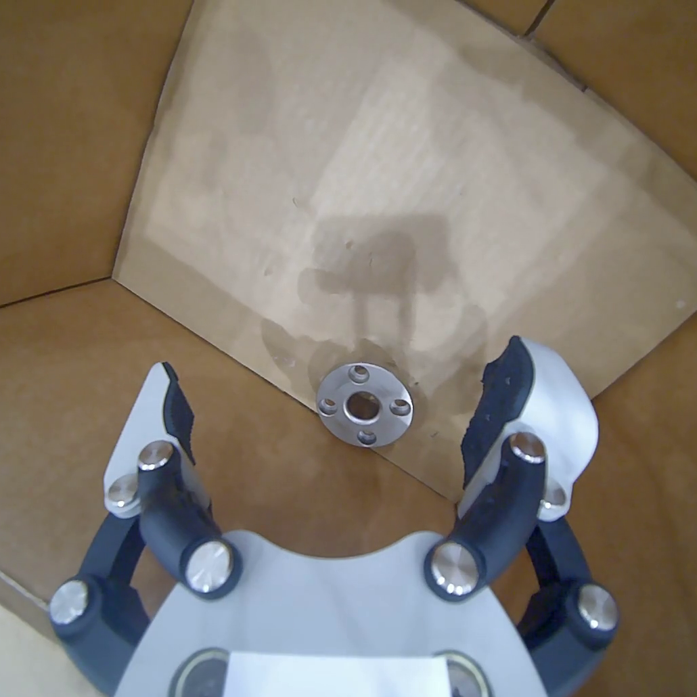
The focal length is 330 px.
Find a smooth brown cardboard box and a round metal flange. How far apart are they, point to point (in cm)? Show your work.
Smooth brown cardboard box: at (31, 388), depth ≈ 14.3 cm
Round metal flange: at (362, 402), depth ≈ 19.8 cm
Difference across the image ≈ 15.6 cm
Depth difference = 19.8 − 14.3 = 5.5 cm
Total distance = √(difference across the image² + depth difference²) = √(15.6² + 5.5²) = 16.5 cm
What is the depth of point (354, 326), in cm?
19.1
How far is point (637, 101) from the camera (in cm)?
11.0
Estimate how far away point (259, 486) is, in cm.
15.9
